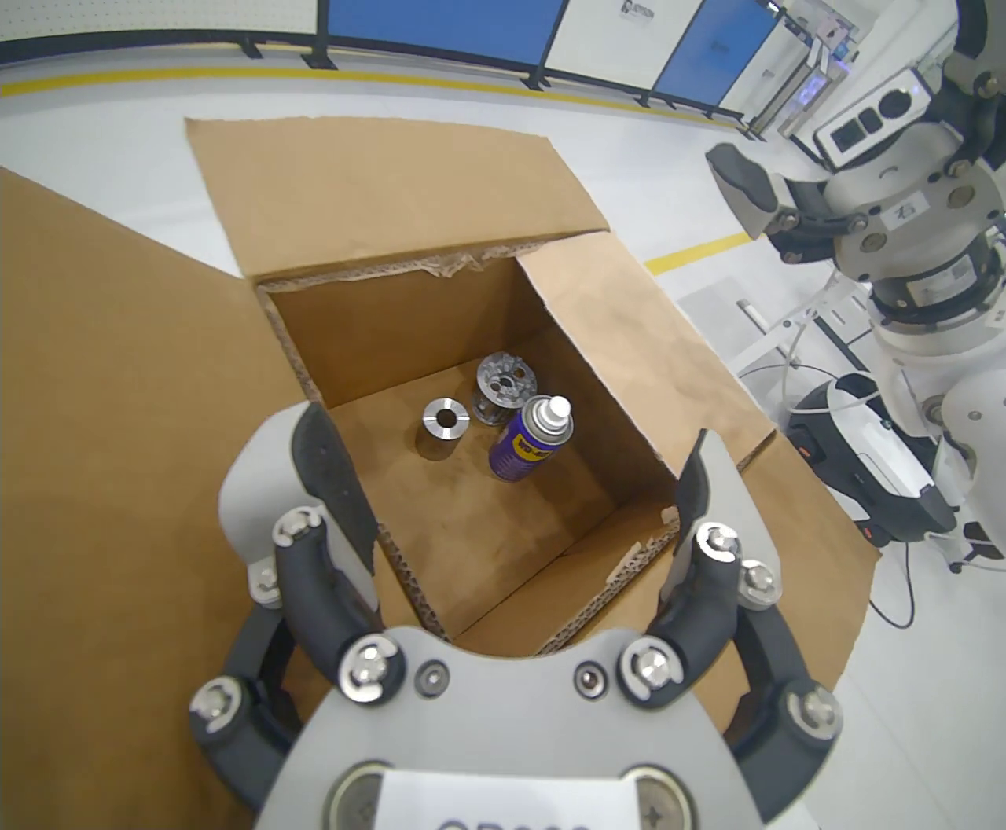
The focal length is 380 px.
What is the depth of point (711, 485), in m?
0.10
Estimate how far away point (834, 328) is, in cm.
250.0
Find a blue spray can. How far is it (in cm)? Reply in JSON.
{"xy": [526, 442], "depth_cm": 29.4}
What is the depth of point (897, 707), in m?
1.24
